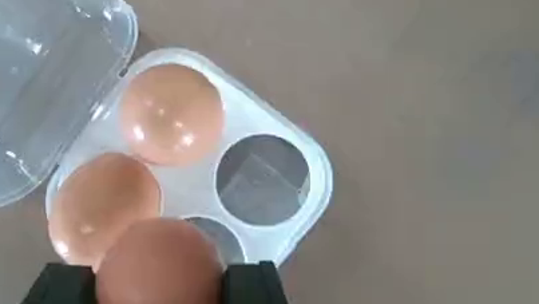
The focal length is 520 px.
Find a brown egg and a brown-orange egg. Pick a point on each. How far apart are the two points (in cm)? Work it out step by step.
Brown egg: pixel (158, 276), depth ≈ 12.6 cm
Brown-orange egg: pixel (111, 194), depth ≈ 21.2 cm
Difference in the image plane ≈ 2.6 cm
Depth difference = 21.2 − 12.6 = 8.6 cm
Straight-line distance = √(difference in the image plane² + depth difference²) = √(2.6² + 8.6²) = 9.0 cm
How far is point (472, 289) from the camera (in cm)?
25.6
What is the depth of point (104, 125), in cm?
22.6
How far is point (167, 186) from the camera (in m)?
0.227
